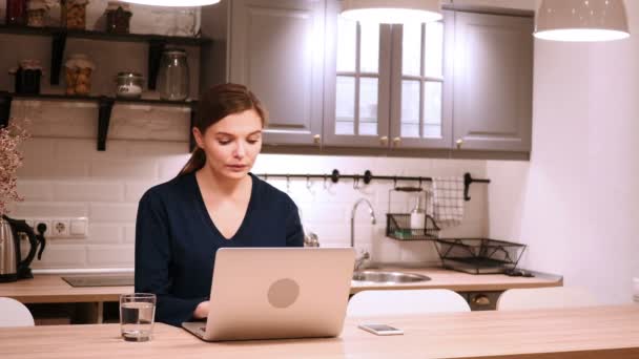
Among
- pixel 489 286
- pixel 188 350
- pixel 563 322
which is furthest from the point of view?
pixel 489 286

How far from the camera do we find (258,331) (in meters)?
2.03

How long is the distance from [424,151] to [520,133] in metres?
0.51

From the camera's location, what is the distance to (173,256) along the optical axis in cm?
240

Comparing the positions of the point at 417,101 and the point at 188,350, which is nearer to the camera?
the point at 188,350

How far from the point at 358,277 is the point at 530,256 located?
0.85 meters

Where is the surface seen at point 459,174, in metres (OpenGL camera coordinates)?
(0.72, 0.02, -4.61)

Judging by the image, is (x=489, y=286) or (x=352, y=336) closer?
(x=352, y=336)

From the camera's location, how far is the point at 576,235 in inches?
158

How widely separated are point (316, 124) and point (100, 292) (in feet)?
3.88

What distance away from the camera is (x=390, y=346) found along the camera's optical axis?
2.02 metres

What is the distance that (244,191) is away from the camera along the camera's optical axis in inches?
99.4

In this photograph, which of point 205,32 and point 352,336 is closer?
point 352,336

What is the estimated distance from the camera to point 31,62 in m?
3.64

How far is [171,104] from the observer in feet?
12.5

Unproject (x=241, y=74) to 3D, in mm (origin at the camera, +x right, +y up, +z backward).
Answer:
(-328, 442, -3744)

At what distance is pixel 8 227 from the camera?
351 cm

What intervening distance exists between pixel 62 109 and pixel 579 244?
2.35 meters

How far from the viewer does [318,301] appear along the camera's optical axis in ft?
6.66

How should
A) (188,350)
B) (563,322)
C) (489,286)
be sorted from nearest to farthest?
(188,350) < (563,322) < (489,286)

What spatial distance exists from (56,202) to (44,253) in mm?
226

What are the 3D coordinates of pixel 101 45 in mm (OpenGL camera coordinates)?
(-955, 587, -3914)

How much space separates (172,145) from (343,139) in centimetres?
77
